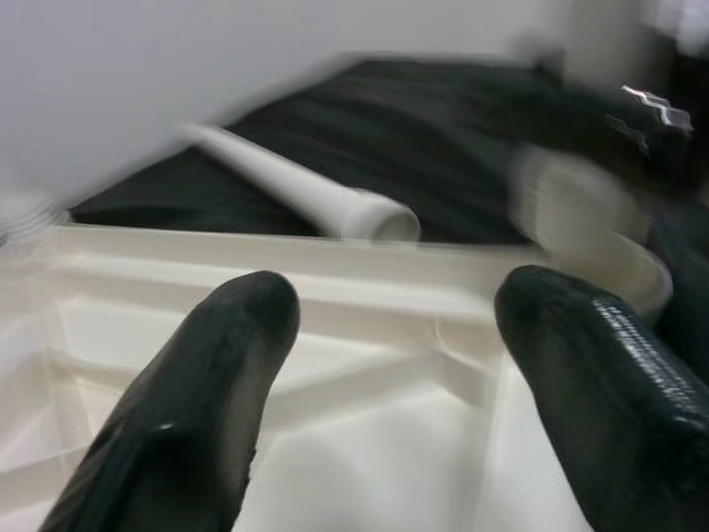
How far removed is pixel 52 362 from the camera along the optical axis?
0.249 meters

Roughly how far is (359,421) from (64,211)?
393 millimetres

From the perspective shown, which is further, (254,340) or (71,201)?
(71,201)

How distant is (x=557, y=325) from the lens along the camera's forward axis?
0.074m

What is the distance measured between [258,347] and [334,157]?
1.155 ft

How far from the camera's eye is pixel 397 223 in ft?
0.904

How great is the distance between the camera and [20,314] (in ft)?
0.929

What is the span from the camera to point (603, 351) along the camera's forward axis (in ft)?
0.211

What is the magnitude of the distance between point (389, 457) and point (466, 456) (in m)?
0.029

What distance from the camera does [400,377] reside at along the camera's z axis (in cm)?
20.1

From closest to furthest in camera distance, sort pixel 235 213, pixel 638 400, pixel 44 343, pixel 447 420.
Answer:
pixel 638 400 → pixel 447 420 → pixel 44 343 → pixel 235 213

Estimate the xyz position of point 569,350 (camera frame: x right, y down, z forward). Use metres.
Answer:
(0.032, 0.014, 0.069)

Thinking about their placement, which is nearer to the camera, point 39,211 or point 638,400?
point 638,400

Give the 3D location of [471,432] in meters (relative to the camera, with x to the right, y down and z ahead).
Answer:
(0.042, 0.066, 0.172)

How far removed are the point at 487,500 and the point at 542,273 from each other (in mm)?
95

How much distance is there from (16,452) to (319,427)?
15.5cm

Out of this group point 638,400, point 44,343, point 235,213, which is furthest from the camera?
point 235,213

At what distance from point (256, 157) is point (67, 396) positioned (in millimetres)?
241

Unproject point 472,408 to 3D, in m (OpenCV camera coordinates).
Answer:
(0.044, 0.059, 0.181)

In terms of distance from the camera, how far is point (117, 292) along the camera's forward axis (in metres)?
0.285

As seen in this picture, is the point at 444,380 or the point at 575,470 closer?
the point at 575,470

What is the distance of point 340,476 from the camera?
168 millimetres

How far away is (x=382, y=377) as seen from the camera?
0.202 m
